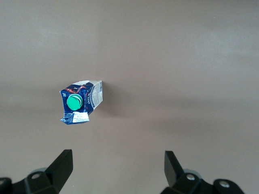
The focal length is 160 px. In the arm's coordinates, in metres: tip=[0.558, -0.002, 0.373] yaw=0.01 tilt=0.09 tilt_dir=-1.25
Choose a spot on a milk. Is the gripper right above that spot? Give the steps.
Milk: pixel (79, 103)
Going straight down, the gripper lands at: (123, 93)
Error right in the image ≈ -0.091 m
Error up in the image ≈ 0.014 m, ignoring height (the point only appears below the landing spot because of the viewpoint)
Image right, in the arm's axes = (cos(yaw), sin(yaw)) = (cos(0.01), sin(0.01)) = (1.000, 0.010)
Image up, in the arm's axes = (-sin(yaw), cos(yaw)) = (-0.010, 1.000)
Move = error right * image right + error up * image up = -0.091 * (1.000, 0.010) + 0.014 * (-0.010, 1.000) = (-0.091, 0.013) m
New position = tip + move = (0.558, -0.002) + (-0.091, 0.013) = (0.467, 0.011) m
Distance to move = sqrt((-0.091)^2 + 0.013^2) = 0.092 m
Lined up (within 0.02 m)? 0.092 >= 0.02, so no
